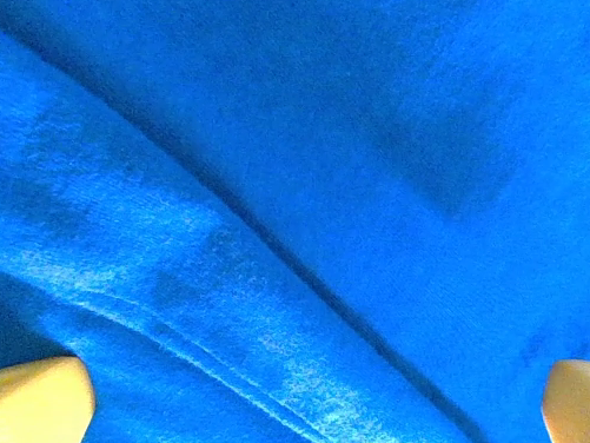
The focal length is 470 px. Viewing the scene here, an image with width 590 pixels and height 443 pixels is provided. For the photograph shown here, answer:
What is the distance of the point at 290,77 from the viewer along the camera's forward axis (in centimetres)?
8.6

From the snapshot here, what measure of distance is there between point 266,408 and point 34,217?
2.48 inches

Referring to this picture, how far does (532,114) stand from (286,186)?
0.218ft

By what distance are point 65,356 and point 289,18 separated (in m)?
0.078

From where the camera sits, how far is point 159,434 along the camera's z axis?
10.0cm

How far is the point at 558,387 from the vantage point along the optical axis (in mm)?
89

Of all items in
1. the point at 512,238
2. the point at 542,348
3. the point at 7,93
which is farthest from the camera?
the point at 542,348

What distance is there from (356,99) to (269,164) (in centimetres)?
2.2

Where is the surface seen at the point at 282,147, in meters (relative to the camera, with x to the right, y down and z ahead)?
(-0.002, -0.014, 0.090)

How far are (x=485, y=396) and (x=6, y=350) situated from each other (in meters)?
0.125

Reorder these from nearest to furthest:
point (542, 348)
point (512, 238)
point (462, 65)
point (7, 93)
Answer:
point (7, 93) < point (462, 65) < point (512, 238) < point (542, 348)

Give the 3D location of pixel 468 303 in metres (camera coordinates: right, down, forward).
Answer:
(0.046, 0.022, 0.122)

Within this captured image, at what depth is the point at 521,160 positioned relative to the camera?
0.374ft

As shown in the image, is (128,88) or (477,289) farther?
(477,289)

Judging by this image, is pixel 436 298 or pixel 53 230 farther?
pixel 436 298

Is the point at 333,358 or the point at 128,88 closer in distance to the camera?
the point at 128,88

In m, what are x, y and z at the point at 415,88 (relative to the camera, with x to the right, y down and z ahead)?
(0.025, -0.028, 0.095)

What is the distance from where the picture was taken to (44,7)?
0.236 feet

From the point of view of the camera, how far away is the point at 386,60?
0.091m

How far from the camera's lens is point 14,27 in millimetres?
71

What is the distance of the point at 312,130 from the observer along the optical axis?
0.298ft

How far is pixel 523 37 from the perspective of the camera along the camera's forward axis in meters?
0.104
